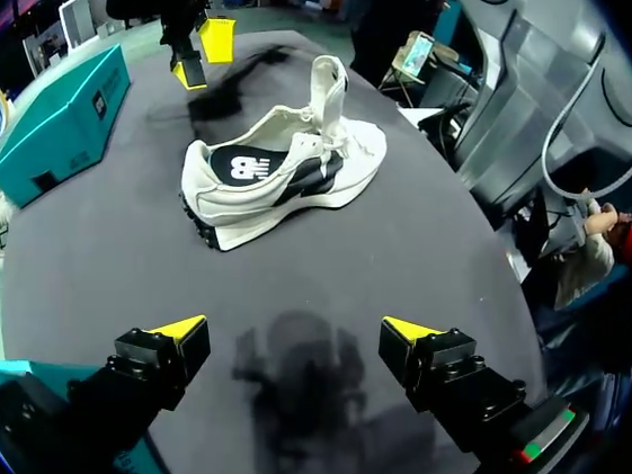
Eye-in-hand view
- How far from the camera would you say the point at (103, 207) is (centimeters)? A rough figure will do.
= 26
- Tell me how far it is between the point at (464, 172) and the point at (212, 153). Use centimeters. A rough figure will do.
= 74
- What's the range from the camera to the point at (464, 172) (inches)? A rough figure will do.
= 25
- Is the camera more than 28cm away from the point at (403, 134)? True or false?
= True
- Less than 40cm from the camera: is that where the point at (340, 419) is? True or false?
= True
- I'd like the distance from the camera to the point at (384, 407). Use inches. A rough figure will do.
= 8
